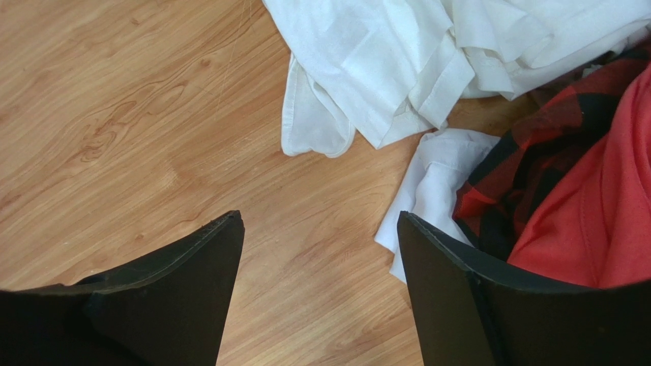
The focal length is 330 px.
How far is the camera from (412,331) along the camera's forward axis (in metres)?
0.30

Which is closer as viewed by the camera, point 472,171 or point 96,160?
point 472,171

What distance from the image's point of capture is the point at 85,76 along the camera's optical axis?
32.6cm

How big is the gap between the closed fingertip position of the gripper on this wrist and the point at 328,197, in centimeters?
15.4

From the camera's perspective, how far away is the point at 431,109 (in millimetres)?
260

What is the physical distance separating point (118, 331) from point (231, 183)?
0.26 metres

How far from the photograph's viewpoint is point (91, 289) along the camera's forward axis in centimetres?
6.5

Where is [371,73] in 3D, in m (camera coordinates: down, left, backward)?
(-0.087, -0.040, -0.263)

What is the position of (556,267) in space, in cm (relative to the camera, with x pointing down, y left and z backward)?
(4.9, -13.3, -18.3)

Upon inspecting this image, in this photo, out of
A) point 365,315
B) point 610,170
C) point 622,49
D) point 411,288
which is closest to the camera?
point 411,288

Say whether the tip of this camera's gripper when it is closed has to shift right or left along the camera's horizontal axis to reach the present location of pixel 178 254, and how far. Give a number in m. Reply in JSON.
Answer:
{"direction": "left", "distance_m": 0.041}

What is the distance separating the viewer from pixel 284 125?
0.29 metres

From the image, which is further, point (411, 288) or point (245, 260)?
point (245, 260)

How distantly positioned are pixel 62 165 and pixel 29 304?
0.37 m

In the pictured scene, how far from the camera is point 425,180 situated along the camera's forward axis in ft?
0.80

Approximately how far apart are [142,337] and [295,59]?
24.7cm

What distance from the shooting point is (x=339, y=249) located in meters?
0.30

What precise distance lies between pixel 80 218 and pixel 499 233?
1.249 ft

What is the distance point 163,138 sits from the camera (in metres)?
0.32

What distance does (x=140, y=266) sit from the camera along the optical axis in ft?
0.28

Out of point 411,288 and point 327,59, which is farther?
point 327,59

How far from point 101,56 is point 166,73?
0.07m

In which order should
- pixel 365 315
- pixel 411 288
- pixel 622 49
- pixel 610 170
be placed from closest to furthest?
pixel 411 288, pixel 610 170, pixel 622 49, pixel 365 315

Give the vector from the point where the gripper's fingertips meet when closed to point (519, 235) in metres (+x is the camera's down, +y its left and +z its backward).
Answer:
(0.017, -0.127, -0.058)

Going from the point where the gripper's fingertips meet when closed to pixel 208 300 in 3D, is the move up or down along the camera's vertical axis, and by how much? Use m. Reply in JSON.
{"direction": "down", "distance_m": 0.021}

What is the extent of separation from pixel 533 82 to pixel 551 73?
0.01 m

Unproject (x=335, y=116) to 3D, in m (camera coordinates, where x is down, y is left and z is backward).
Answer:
(-0.056, -0.012, -0.278)
